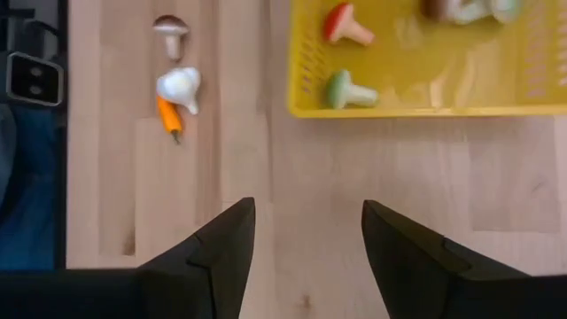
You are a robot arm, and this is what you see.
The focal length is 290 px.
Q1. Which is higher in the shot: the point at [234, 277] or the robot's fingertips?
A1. The robot's fingertips.

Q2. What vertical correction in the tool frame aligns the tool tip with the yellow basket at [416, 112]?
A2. 2.7 centimeters up.

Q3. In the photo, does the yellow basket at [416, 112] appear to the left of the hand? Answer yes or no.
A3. No.

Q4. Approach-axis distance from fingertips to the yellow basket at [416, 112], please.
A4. Around 5.4 centimeters.

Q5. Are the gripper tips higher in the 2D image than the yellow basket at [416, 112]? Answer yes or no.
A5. No.

